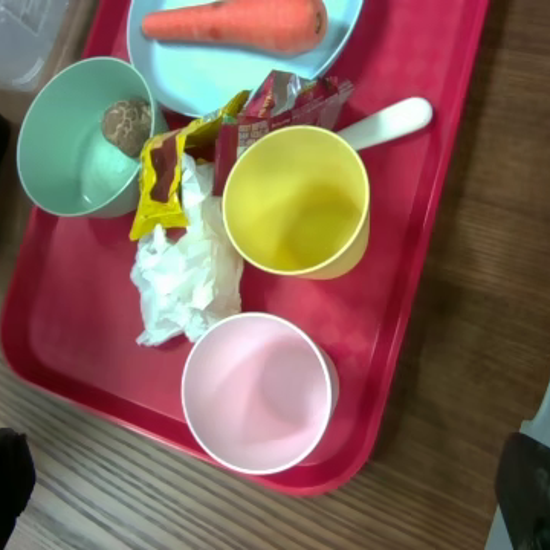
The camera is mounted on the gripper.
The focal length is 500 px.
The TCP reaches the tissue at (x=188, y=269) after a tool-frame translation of 4.3cm to the left, 4.9cm down and 19.8cm forward.
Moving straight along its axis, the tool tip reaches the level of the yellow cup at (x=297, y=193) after 22.1cm.
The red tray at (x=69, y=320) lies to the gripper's left.
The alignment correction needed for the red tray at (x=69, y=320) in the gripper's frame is 14.9cm to the left and 12.1cm down.
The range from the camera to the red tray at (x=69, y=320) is 38.4cm.
